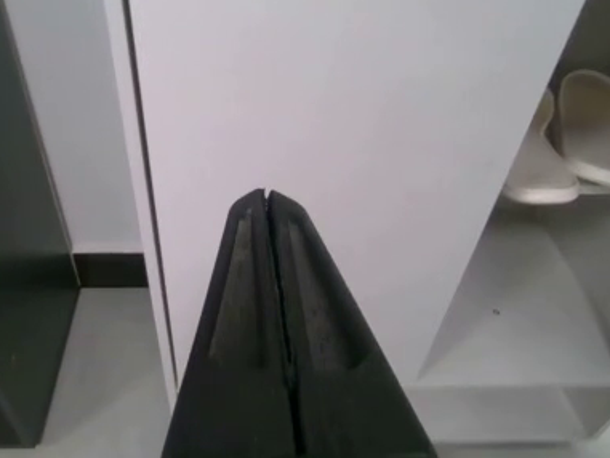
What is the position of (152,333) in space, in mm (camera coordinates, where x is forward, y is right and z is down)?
(732, -217, 149)

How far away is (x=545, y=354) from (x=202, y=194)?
43.5 centimetres

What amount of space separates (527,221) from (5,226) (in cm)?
63.3

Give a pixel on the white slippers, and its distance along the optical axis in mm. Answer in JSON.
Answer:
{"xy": [586, 138], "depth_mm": 511}

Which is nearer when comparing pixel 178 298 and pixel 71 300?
pixel 178 298

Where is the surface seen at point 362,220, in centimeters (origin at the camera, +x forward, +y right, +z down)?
(38.7, 3.8, -0.6)

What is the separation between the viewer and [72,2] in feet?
1.671

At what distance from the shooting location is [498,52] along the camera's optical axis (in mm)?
312

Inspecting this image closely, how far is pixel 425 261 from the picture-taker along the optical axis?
1.395 feet

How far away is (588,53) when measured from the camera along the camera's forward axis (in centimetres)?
62.6

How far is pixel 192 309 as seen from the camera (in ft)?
1.414

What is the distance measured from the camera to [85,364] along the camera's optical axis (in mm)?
682

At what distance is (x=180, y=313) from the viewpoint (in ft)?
1.415

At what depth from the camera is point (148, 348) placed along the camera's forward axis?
711 mm

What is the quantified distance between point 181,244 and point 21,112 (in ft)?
0.996

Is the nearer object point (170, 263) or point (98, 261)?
point (170, 263)

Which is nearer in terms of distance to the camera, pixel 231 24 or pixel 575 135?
pixel 231 24

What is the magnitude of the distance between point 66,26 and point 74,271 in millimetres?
355
